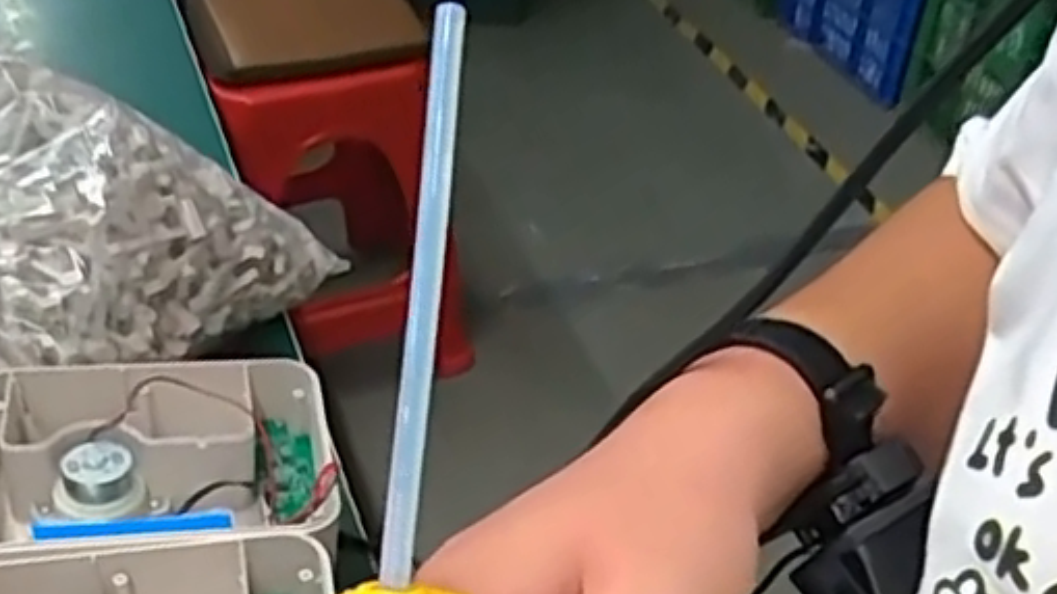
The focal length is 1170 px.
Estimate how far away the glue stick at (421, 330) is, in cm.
29.4
